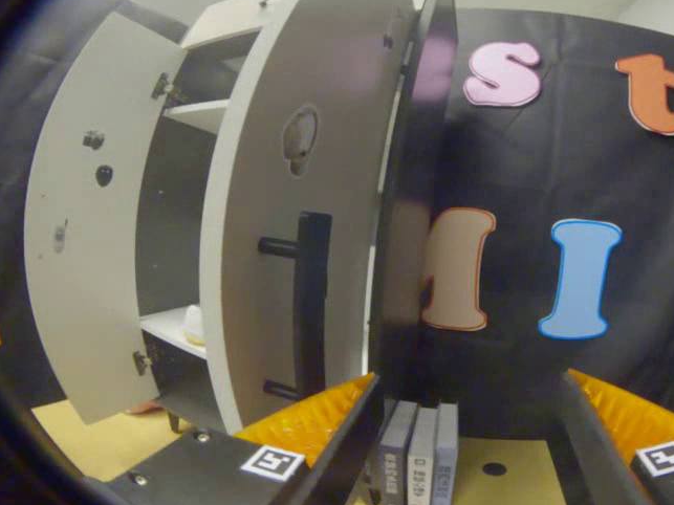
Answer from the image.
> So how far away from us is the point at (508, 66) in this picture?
approximately 637 mm
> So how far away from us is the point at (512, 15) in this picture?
approximately 624 mm
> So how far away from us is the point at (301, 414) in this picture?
approximately 120 mm
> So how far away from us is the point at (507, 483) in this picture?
approximately 551 mm
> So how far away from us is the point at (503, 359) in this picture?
approximately 713 mm
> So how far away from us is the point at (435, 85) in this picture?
approximately 483 mm
